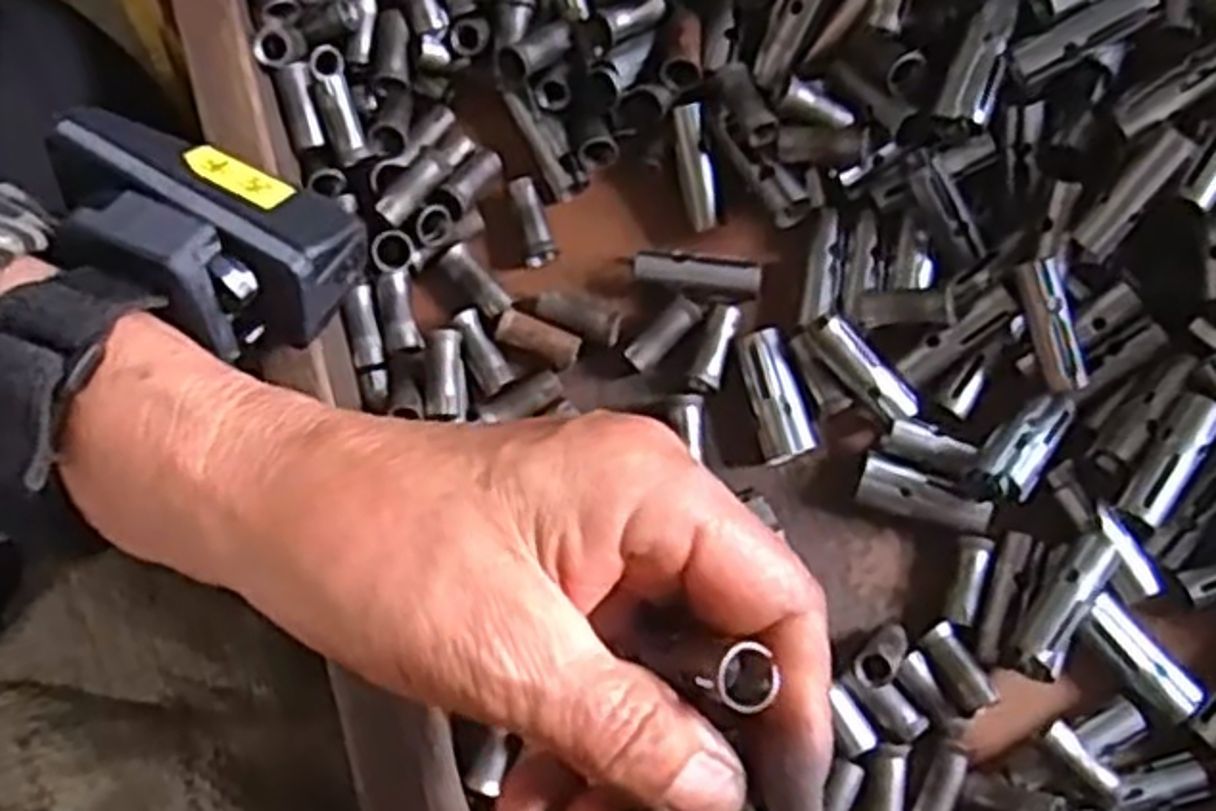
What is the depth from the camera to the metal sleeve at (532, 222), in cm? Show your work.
Edges: (520, 176), (543, 265)
Physical span parallel to the image plane ≈ 2.7 cm
Span in pixels = √((543 - 520)² + (265 - 176)²) = 92 px
Focal length ≈ 1170 px
Depth = focal length × physical span / span in pixels = 1170 × 2.7 / 92 = 34.3 cm
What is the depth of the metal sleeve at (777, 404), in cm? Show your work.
Edges: (752, 331), (796, 461)
Physical span parallel to the image plane ≈ 4.0 cm
Span in pixels = √((796 - 752)² + (461 - 331)²) = 137 px
Depth = focal length × physical span / span in pixels = 1170 × 4.0 / 137 = 34.2 cm
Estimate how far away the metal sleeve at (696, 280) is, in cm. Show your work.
Edges: (630, 269), (762, 283)
Physical span parallel to the image plane ≈ 3.9 cm
Span in pixels = √((762 - 630)² + (283 - 269)²) = 133 px
Depth = focal length × physical span / span in pixels = 1170 × 3.9 / 133 = 34.3 cm
